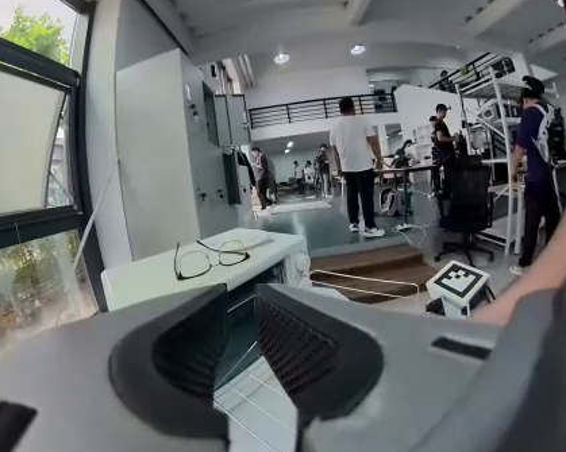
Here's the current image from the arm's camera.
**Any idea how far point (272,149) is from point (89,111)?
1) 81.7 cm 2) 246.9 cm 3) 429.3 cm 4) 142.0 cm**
3) 429.3 cm

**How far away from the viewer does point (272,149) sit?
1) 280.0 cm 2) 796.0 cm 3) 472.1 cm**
3) 472.1 cm

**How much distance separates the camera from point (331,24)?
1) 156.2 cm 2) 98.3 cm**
1) 156.2 cm

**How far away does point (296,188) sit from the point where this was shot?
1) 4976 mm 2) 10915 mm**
1) 4976 mm

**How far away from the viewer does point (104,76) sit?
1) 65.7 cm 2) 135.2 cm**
1) 65.7 cm

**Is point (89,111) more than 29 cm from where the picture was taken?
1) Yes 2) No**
1) Yes

